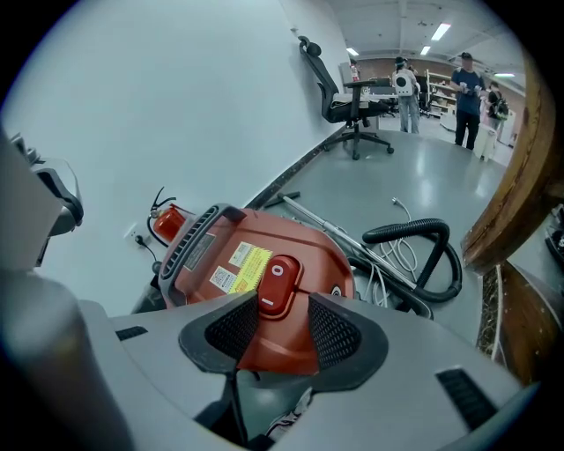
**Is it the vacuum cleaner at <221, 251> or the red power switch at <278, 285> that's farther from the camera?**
vacuum cleaner

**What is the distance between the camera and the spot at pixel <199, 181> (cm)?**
57.8

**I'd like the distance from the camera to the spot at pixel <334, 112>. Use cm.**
86.5

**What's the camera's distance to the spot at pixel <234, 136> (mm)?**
627

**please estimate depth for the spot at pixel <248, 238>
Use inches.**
6.0

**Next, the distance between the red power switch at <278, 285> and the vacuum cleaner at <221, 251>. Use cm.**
8.0

